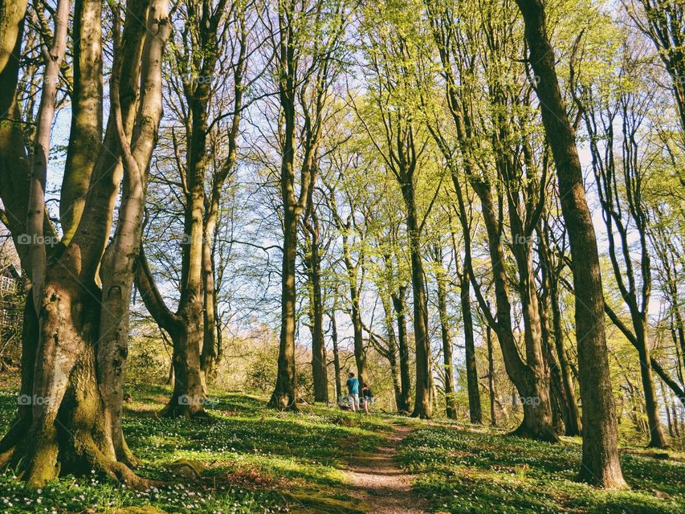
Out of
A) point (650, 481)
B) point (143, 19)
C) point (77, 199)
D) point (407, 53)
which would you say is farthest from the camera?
point (407, 53)

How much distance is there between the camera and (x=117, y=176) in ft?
23.5

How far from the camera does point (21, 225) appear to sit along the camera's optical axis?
23.1 ft

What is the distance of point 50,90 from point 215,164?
63.4 feet

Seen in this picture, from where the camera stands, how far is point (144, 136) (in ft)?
25.4

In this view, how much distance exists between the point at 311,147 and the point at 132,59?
1523cm

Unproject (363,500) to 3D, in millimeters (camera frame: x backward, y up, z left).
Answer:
(-7640, -4203, -361)

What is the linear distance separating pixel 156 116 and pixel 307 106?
1965 centimetres

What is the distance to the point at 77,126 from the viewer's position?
281 inches

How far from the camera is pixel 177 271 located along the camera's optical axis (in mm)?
33004

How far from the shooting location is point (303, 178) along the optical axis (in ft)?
72.9

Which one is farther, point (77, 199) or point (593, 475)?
point (593, 475)

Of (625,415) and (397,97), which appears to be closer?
(397,97)

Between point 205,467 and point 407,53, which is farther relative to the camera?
point 407,53

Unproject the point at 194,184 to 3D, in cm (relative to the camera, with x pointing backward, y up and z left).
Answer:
(-1542, 253, 514)

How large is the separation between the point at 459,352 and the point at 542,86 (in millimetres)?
36375

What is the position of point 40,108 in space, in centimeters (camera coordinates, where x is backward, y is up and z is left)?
(-656, 220, 446)

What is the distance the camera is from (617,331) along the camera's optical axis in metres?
39.7

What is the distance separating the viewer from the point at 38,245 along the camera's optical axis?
6.24m

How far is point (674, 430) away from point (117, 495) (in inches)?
2419

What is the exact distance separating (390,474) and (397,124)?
61.4 ft

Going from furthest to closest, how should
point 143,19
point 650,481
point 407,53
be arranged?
point 407,53, point 650,481, point 143,19

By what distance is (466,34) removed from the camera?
63.1 feet
